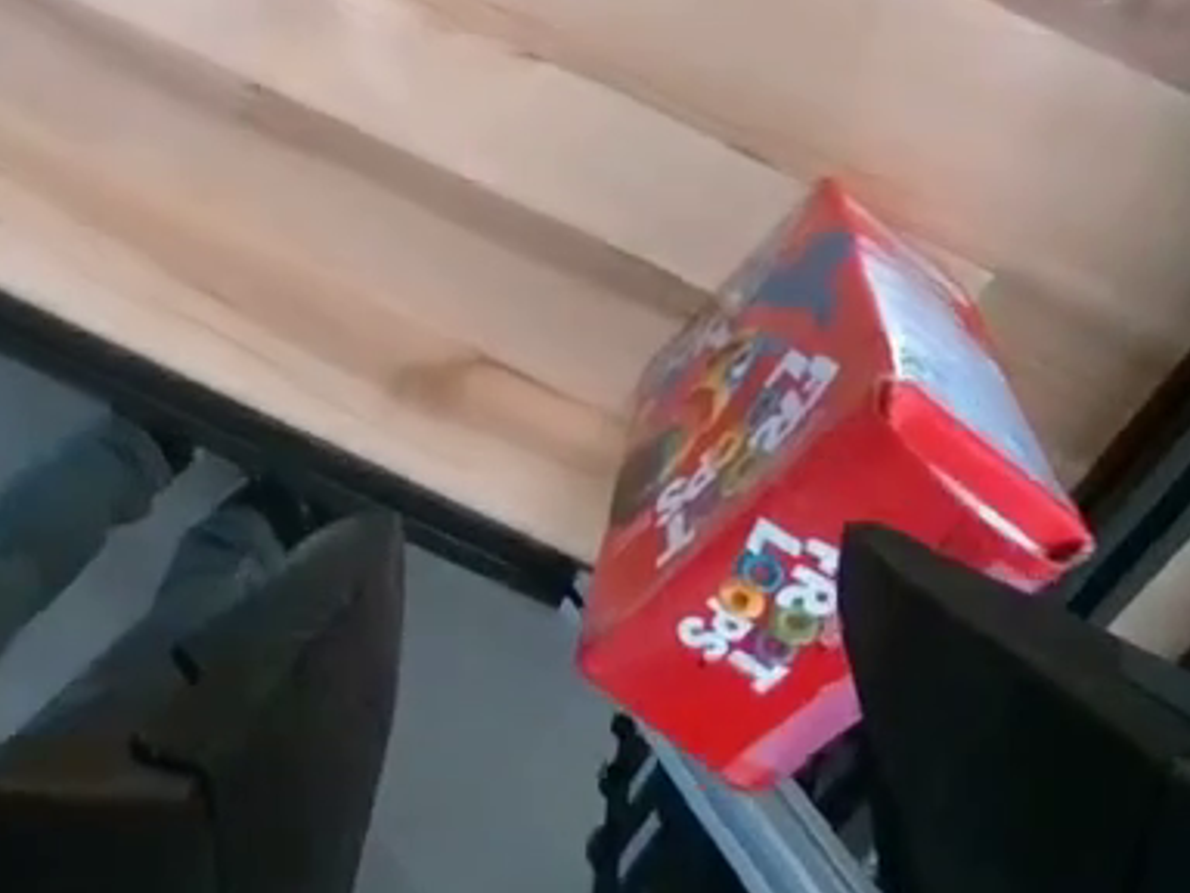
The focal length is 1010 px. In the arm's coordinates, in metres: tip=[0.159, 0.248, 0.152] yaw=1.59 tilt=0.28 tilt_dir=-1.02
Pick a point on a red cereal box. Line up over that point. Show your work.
Red cereal box: at (828, 413)
Where the gripper would land: (731, 159)
Error right in the picture ≈ 0.023 m
Error up in the picture ≈ -0.007 m
Picture right, in the arm's axes = (cos(yaw), sin(yaw)) = (cos(1.59), sin(1.59)) = (-0.019, 1.000)
Picture up, in the arm's axes = (-sin(yaw), cos(yaw)) = (-1.000, -0.019)
Move = error right × picture right + error up × picture up = 0.023 × (-0.019, 1.000) + (-0.007) × (-1.000, -0.019) = (0.007, 0.023) m
New position = tip + move = (0.159, 0.248) + (0.007, 0.023) = (0.166, 0.271) m
Distance to move = √(0.007² + 0.023²) = 0.024 m
Lined up already (within 0.02 m)? 0.024 ≥ 0.02, so no
